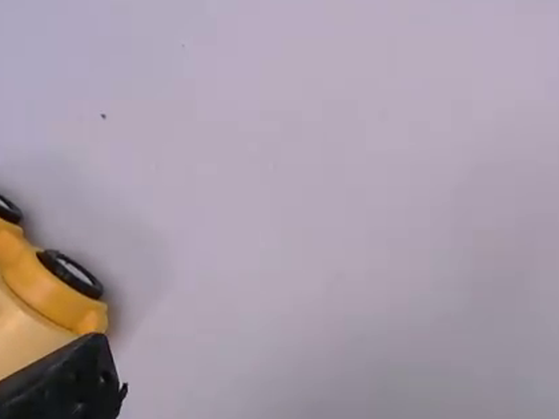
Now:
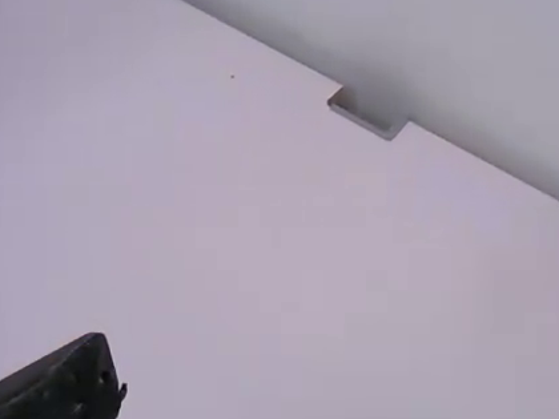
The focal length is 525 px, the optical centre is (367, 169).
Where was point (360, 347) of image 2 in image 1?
[548, 60]
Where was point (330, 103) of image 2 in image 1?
out of view
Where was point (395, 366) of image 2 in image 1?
out of view
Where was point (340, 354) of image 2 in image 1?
[524, 65]
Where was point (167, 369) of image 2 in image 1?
[319, 66]
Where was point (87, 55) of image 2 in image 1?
out of view
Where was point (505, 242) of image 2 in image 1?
out of view
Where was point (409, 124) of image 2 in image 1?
out of view
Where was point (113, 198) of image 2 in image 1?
out of view
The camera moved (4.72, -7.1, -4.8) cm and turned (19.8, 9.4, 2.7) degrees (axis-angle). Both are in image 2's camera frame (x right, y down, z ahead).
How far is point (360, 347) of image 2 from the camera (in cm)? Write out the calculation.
Same point in image 1: (548, 60)
Lens distortion: small
Corrected for the turn = (548, 60) rotated by (-19.8, -9.4, -2.7) degrees = (453, 238)
Disparity in y = 238 - 347 = -109 px
Pixels from centre = 238 - 169 = 69 px
Depth = (focal length * move down - pixels from centre * move ahead) / disparity = (525 * (-7.1) - 69 * (-4.8)) / (-109) = (-3727.5 - (-331.2)) / (-109) = -3396.3 / (-109) = 31.2 cm
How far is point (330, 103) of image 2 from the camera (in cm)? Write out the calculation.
Same point in image 1: out of view, so can't triangulate
Estimated depth ~ 43.9 cm
